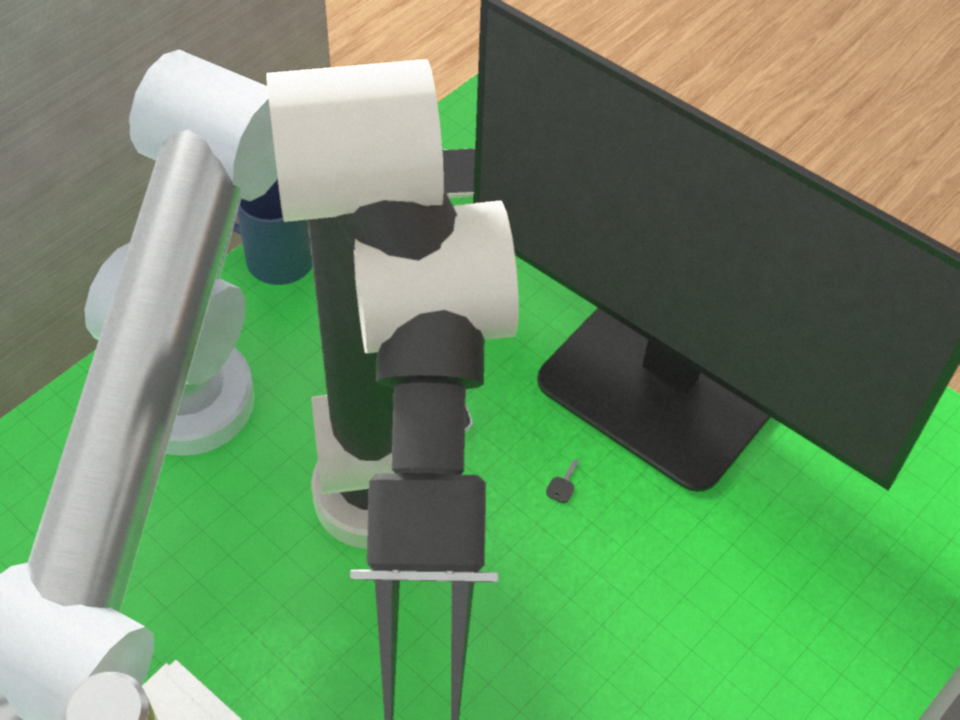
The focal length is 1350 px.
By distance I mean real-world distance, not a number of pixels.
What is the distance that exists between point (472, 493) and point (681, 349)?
54.4 cm

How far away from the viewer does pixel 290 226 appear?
1408mm

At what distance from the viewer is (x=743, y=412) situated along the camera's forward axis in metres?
1.387

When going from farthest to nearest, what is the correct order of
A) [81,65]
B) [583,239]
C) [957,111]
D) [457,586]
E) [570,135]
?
[957,111], [81,65], [583,239], [570,135], [457,586]

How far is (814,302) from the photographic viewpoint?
116.2 centimetres

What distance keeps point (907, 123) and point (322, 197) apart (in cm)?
226.6

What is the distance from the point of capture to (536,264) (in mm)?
1404

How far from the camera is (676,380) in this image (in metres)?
1.393

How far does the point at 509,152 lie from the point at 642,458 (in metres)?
0.333

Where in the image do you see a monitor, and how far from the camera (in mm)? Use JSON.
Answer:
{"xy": [706, 269], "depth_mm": 1228}

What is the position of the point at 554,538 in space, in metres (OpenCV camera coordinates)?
(0.072, 0.173, 1.307)

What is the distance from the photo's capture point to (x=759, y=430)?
137.9 cm

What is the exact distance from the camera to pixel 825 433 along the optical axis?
1.271 meters

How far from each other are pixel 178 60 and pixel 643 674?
68.8 centimetres

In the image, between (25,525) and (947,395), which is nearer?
(25,525)

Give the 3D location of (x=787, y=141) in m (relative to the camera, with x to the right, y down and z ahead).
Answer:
(0.630, -0.448, 2.762)

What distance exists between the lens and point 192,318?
3.632ft

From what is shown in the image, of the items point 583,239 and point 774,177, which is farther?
point 583,239
